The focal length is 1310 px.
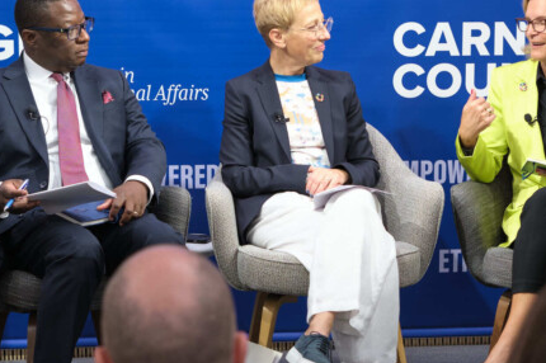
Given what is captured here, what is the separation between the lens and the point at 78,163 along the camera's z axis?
13.9 ft

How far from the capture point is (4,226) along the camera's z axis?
3.96m

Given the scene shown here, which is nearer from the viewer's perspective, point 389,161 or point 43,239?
point 43,239

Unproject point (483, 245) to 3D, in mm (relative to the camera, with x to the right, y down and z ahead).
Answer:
(709, 216, 4417)

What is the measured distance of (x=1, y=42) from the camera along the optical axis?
4.92 metres

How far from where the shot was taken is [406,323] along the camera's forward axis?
5.19m

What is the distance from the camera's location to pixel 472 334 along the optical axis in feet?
17.2

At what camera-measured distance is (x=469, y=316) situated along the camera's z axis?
206 inches

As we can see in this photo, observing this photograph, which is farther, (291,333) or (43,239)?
(291,333)

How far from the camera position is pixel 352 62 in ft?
16.6

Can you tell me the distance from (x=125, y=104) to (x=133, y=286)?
297cm

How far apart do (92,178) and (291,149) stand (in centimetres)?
69

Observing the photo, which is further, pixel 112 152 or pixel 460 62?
pixel 460 62

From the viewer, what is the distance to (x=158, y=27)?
5002 millimetres

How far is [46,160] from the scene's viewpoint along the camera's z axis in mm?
4181

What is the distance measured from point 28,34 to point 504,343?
1785 millimetres

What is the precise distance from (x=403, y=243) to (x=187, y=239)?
96 centimetres

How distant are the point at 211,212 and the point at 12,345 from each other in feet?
4.11

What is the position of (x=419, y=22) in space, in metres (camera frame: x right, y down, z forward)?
(0.56, -0.61, 5.08)

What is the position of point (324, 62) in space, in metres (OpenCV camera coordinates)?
(0.20, -0.45, 5.03)

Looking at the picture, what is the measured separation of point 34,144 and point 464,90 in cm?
177
